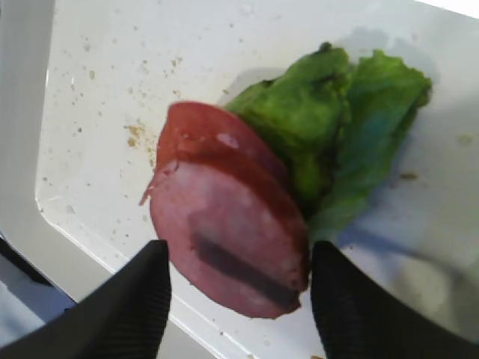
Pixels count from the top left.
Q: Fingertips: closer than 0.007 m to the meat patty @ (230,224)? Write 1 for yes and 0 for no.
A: 0
